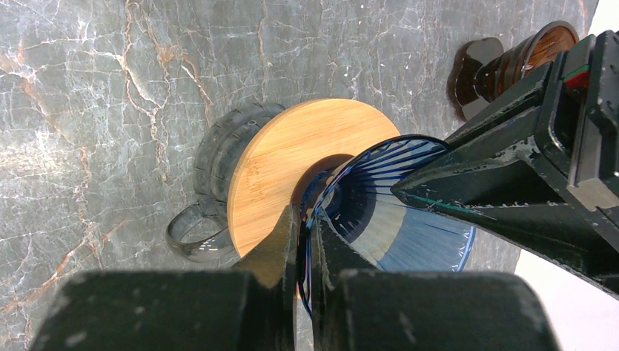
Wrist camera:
What's the depth of the spot at pixel (x=610, y=166) in this frame?
A: 0.218 m
B: 0.041 m
C: 0.125 m
D: 0.072 m
=> D: 0.072 m
From where this photo was taken, how far away is the spot at pixel (x=172, y=39)?
A: 0.106 m
B: 0.220 m
=> B: 0.220 m
How far is the spot at pixel (x=141, y=168) to the spot at pixel (x=277, y=263)?
A: 0.188 m
B: 0.112 m
=> A: 0.188 m
How far into the scene is the spot at pixel (x=357, y=222), counting from the camera?
A: 0.185 m
B: 0.094 m
=> A: 0.185 m
Please report the distance between the lens and the spot at pixel (x=279, y=155).
A: 0.082 m
B: 0.155 m
=> B: 0.155 m
Work out which of the spot at pixel (x=277, y=263) and the spot at pixel (x=67, y=135) is closer to the camera.
A: the spot at pixel (x=67, y=135)
B: the spot at pixel (x=277, y=263)
=> B: the spot at pixel (x=277, y=263)
Next, the distance between the spot at pixel (x=279, y=155) and the spot at pixel (x=357, y=222).
A: 0.038 m
B: 0.064 m
=> B: 0.064 m
